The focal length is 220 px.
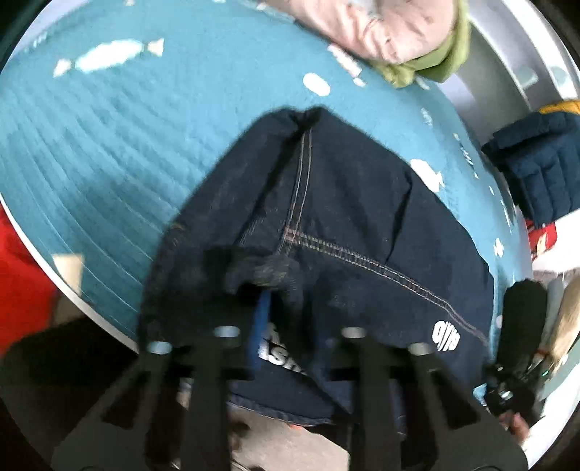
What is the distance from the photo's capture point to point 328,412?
0.146 meters

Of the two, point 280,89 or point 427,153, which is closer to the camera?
point 280,89

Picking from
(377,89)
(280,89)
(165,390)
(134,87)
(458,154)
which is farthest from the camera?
(458,154)

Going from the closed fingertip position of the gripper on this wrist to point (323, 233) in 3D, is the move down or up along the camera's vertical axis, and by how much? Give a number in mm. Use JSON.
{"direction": "up", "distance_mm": 35}

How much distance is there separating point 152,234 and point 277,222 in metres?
0.090

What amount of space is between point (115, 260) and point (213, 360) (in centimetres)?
11.2

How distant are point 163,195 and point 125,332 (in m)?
0.102

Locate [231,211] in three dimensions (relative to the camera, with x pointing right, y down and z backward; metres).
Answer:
(-0.040, -0.015, -0.149)

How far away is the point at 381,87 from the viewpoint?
36.8cm

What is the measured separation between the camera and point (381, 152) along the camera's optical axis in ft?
0.649

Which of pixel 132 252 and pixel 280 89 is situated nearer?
pixel 132 252

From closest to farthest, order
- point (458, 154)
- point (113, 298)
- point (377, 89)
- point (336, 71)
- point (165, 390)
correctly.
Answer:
1. point (165, 390)
2. point (113, 298)
3. point (336, 71)
4. point (377, 89)
5. point (458, 154)

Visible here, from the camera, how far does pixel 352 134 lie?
0.622ft

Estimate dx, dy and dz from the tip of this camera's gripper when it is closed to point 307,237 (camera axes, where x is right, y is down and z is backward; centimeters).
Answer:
(1.3, -3.2, -3.2)

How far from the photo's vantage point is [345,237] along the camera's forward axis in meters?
0.173

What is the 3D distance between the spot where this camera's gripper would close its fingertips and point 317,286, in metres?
0.033

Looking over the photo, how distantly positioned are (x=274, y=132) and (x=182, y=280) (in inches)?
5.68

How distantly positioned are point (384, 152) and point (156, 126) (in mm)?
216

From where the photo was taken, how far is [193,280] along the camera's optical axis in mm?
128

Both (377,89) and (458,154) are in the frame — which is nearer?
(377,89)

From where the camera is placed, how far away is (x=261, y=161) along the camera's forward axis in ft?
0.560

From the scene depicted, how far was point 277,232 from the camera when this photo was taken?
15.8 cm

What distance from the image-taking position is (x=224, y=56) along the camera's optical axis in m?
0.206

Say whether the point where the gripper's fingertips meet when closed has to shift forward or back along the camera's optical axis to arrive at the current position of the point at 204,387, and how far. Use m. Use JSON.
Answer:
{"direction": "back", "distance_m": 0.082}

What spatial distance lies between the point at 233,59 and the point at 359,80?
242 mm

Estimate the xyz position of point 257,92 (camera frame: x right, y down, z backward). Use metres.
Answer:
(-0.036, -0.156, -0.209)

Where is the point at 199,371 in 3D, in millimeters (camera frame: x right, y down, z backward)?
(-28, 42, -55)
